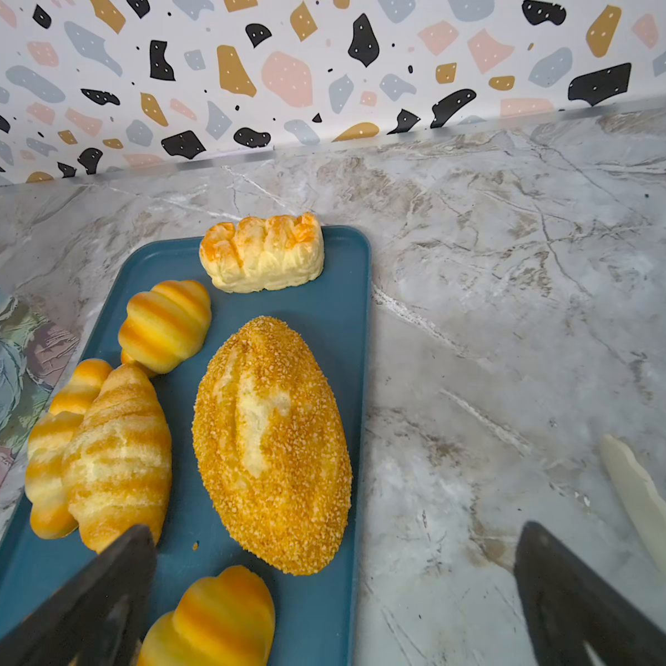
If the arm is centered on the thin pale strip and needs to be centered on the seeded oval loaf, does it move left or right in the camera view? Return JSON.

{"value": "left"}

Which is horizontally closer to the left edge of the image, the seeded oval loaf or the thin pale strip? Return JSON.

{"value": "the seeded oval loaf"}

